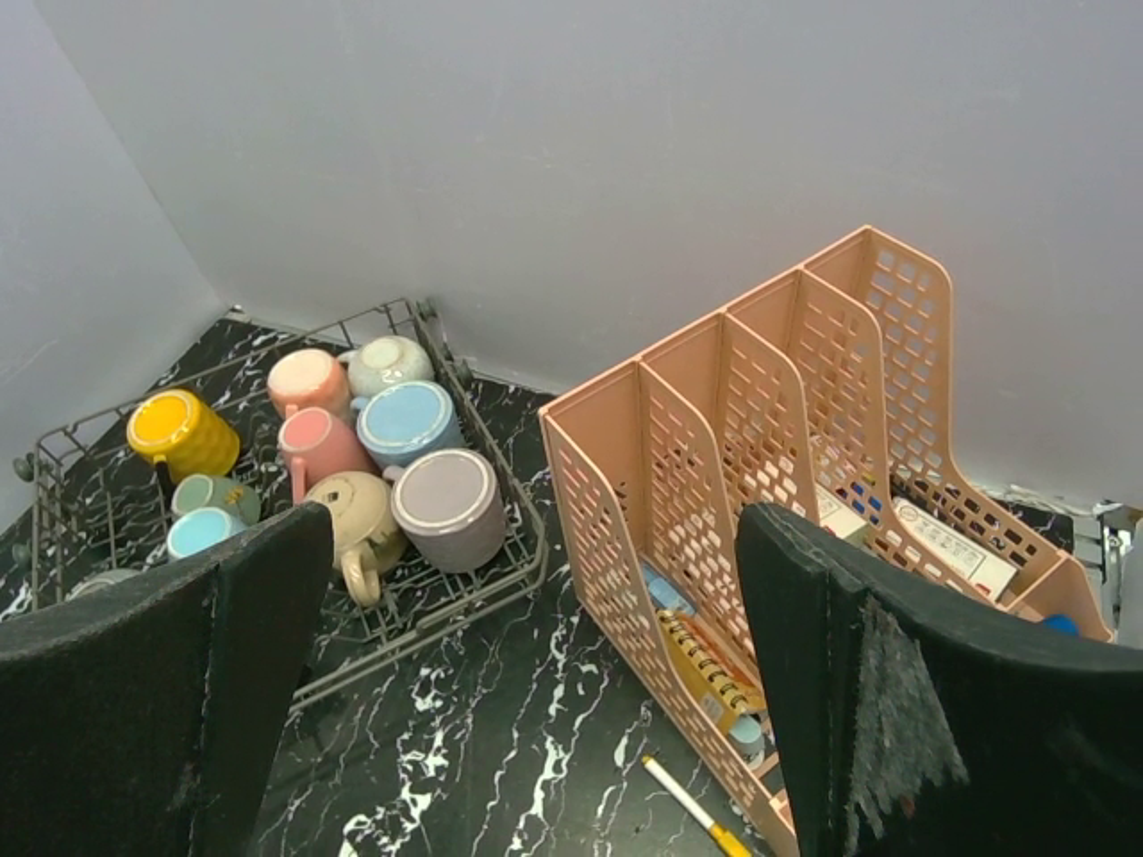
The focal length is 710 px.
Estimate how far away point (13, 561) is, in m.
0.78
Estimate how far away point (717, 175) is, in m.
0.61
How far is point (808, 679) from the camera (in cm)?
10.9
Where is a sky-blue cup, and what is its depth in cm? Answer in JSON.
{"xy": [406, 420], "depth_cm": 72.9}
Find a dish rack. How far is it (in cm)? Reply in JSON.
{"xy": [100, 516], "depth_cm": 80.7}
